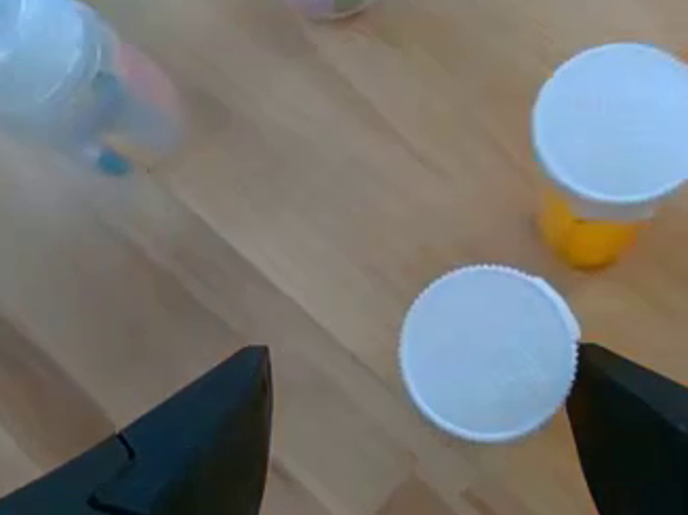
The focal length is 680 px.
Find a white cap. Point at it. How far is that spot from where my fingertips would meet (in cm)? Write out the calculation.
Where the fingertips would meet: at (430, 371), depth ≈ 10.9 cm
White cap: at (489, 337), depth ≈ 9.9 cm
Ahead = object depth − fingertip depth = 9.9 − 10.9 = -1.0 cm
Right of the fingertips ≈ 0.8 cm
Down from the fingertips ≈ -0.7 cm
Total distance = √(ahead² + right² + down²) = √((-1.0)² + 0.8² + (-0.7)²) = 1.5 cm
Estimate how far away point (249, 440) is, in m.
0.089
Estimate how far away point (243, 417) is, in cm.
8.7
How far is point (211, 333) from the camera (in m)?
0.328
